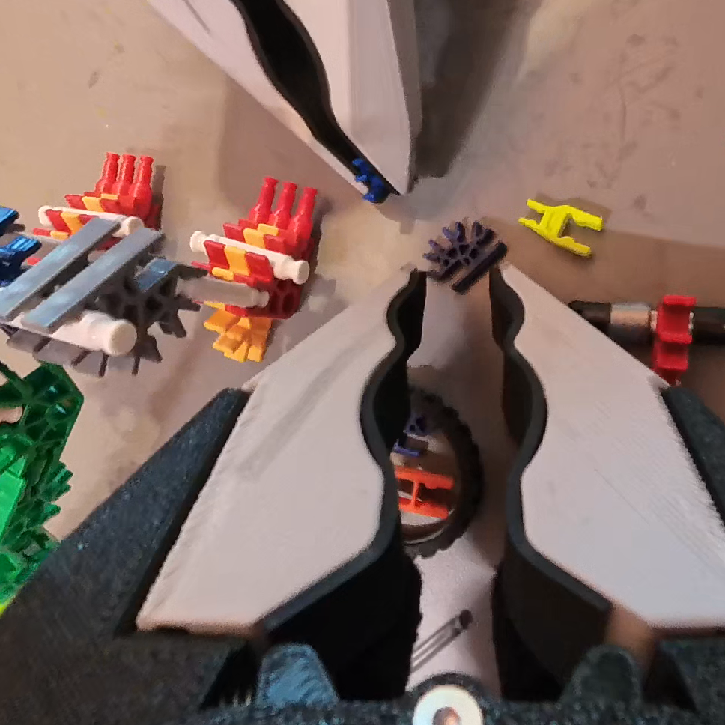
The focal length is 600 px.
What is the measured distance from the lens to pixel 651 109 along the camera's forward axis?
13.5 centimetres

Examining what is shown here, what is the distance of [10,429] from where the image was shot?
0.148m

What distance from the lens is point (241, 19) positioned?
12.5 cm

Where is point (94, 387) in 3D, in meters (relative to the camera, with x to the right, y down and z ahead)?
(-0.080, 0.007, 0.205)

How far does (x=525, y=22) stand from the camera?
147mm

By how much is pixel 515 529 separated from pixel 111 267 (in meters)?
0.087

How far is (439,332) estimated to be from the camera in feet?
0.518

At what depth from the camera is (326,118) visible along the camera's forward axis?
13.8 cm

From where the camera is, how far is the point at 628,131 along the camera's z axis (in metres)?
0.137

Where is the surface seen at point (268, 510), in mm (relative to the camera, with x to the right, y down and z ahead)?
(-11, 18, 79)

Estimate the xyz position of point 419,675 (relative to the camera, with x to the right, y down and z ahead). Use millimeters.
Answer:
(17, 81, 160)

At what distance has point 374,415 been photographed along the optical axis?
0.093m

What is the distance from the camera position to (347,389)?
97mm
